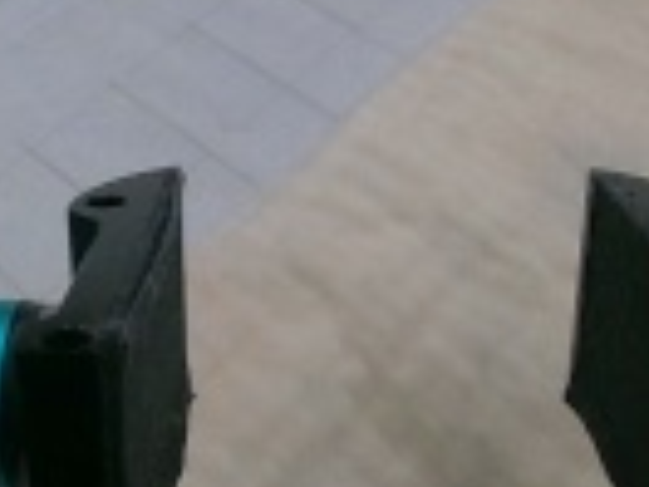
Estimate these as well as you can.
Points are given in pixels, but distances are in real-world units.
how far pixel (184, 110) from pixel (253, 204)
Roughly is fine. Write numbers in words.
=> One inch
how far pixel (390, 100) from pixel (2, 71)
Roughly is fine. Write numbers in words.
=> Three inches
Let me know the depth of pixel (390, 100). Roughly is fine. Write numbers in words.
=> Seven inches
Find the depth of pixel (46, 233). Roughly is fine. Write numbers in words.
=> Seven inches
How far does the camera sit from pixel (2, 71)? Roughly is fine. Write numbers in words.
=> Eight inches
